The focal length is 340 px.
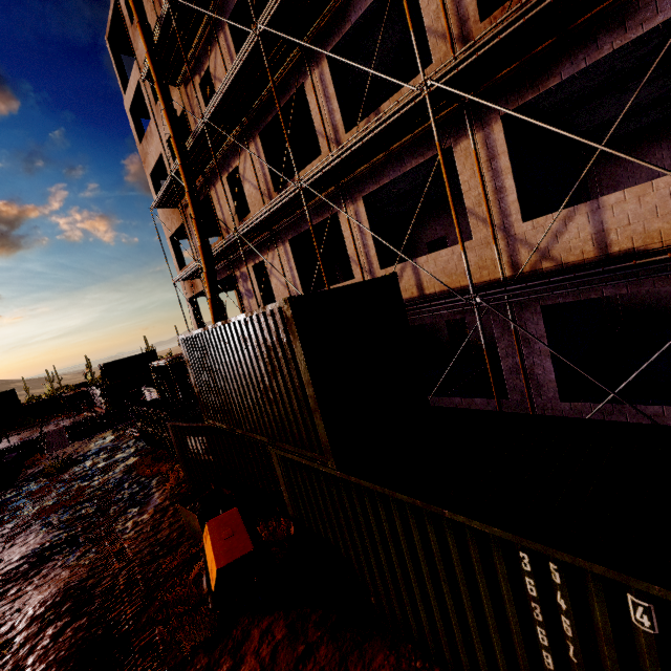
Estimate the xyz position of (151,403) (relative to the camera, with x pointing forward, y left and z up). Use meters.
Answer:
(18.84, 10.33, -3.80)

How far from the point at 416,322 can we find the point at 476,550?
6.86 m

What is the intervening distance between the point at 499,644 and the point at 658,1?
29.2ft

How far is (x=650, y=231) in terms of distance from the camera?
18.8ft

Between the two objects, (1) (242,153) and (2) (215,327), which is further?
(1) (242,153)

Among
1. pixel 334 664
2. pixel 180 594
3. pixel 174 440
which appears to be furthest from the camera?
pixel 174 440

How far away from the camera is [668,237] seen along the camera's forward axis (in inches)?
221

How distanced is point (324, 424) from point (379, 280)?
2.69m

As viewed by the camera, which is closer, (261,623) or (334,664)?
(334,664)

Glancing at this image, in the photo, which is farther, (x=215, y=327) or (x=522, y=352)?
(x=522, y=352)

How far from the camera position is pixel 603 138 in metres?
12.6

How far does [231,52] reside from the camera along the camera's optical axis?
12.4m

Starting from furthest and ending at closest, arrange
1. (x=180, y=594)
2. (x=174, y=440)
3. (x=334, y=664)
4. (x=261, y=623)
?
1. (x=174, y=440)
2. (x=180, y=594)
3. (x=261, y=623)
4. (x=334, y=664)

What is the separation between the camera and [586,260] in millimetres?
6469

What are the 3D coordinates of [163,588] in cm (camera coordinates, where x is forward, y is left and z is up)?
(713, 367, -538)

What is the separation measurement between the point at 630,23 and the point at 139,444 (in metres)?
24.6

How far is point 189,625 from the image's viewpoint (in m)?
6.17

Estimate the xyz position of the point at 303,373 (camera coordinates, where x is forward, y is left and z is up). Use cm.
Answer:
(493, 47, -56)

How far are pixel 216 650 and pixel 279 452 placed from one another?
10.8 feet

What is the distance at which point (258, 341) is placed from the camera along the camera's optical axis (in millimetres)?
5820

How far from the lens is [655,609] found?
2299mm

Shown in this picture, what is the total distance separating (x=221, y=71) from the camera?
1309cm

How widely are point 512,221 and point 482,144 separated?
179 centimetres
